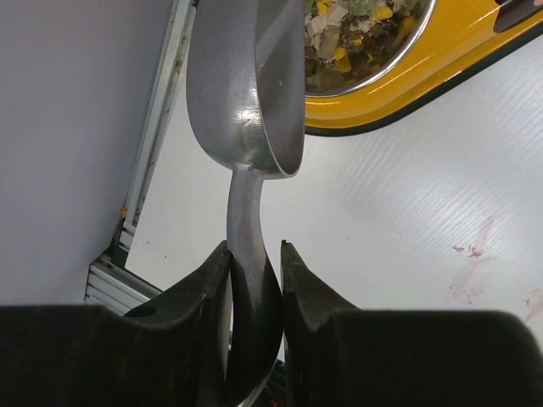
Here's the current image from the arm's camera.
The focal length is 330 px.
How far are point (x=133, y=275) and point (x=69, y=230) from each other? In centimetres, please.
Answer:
That's roughly 12.2 centimetres.
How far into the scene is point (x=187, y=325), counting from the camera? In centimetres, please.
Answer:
It's 6.4 centimetres away.
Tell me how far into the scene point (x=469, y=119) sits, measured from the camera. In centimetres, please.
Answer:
25.3 centimetres, roughly.
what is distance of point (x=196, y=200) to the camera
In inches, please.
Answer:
Around 14.4 inches.
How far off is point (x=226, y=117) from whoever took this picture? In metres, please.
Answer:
I'd say 0.126 metres.
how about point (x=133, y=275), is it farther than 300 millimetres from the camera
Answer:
yep
